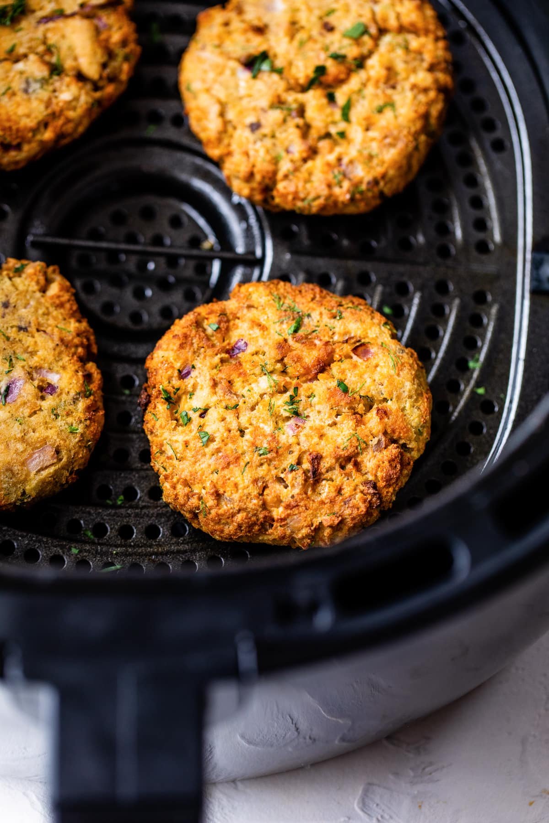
[request] Is the crispy patty crust near (285,414) nearer than 40 inches to the camera or not?
(1) No
(2) Yes
[reply] (2)
[request] How much distance lies between pixel (226,40) and the crispy patty crust near (285,414), point to point?
(1) 5.1 inches
(2) 11.2 inches
(3) 2.3 inches
[reply] (1)
[request] By what amount is pixel (301,474) deeper than pixel (195,622)?
(1) 3.3 inches
(2) 1.7 inches
[reply] (1)
